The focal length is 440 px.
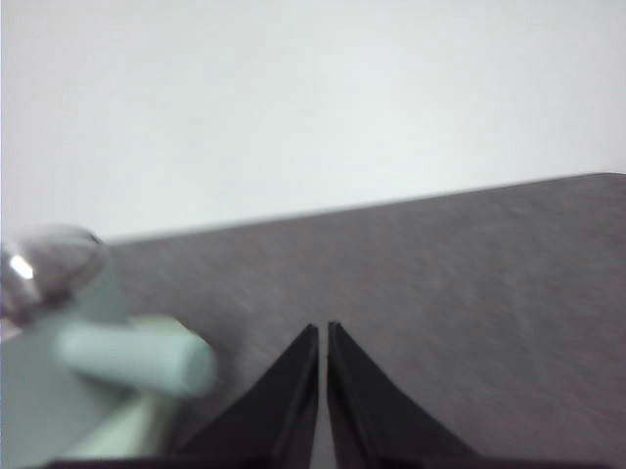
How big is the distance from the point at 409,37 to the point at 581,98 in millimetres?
270

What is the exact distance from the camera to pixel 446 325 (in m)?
0.399

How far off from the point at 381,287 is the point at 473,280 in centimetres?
9.5

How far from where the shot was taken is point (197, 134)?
27.78 inches

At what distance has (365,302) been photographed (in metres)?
0.456

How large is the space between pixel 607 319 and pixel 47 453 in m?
0.416

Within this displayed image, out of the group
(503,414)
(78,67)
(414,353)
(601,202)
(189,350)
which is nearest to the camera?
(189,350)

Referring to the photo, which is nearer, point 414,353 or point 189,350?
point 189,350

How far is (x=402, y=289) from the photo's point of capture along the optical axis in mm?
469

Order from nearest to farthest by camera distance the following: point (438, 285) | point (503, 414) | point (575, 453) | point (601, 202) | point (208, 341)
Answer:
point (575, 453)
point (503, 414)
point (208, 341)
point (438, 285)
point (601, 202)

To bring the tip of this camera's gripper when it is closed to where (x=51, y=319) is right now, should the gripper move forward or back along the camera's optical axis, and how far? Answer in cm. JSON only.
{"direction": "forward", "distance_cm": 11.7}

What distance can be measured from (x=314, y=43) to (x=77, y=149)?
419 millimetres

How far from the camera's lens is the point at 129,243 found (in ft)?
2.424

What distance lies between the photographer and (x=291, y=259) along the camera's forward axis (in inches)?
22.97

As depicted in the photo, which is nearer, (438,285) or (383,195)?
(438,285)

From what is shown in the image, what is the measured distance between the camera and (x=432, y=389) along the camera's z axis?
331 millimetres

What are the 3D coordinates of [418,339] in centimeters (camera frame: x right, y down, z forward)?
(8.5, 9.4, 38.7)

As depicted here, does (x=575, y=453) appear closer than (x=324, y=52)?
Yes

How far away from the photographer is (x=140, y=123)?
2.305 ft

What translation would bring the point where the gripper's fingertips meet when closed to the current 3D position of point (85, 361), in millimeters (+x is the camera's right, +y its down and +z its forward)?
(-130, 41, 120)

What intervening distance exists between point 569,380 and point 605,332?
70 mm

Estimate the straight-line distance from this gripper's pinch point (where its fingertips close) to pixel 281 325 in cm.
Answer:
32.6

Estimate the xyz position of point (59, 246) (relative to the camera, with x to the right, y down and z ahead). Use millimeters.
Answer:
(-193, 10, 327)

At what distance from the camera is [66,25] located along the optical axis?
64.8cm

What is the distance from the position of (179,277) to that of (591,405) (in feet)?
1.544

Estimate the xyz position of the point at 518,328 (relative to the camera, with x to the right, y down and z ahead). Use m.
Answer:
(0.170, 0.082, 0.380)

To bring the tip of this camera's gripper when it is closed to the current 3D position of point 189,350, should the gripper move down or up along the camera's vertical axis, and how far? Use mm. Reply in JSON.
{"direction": "down", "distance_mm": 29}
